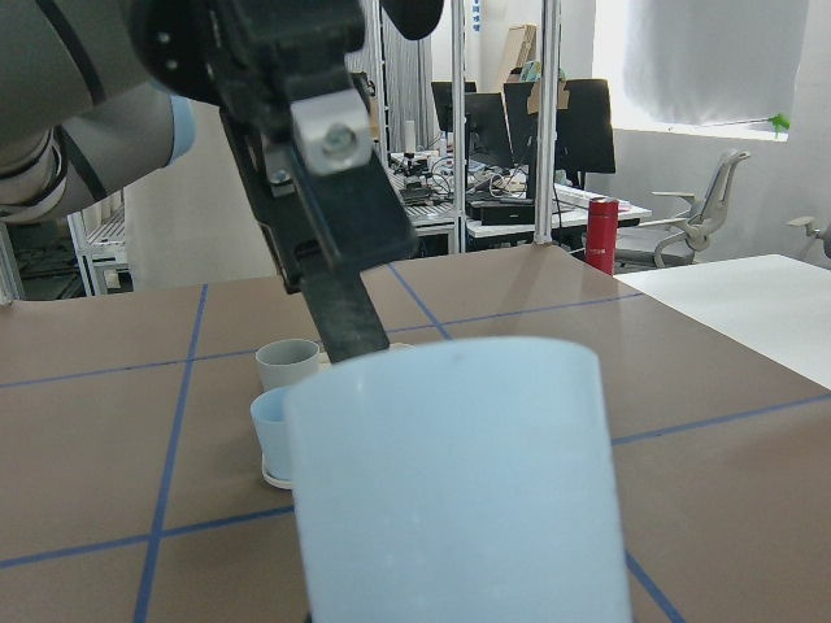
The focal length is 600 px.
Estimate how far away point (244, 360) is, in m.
0.924
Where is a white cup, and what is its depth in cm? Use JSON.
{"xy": [455, 474], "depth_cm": 10.0}
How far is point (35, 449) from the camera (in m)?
0.711
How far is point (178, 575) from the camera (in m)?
0.516
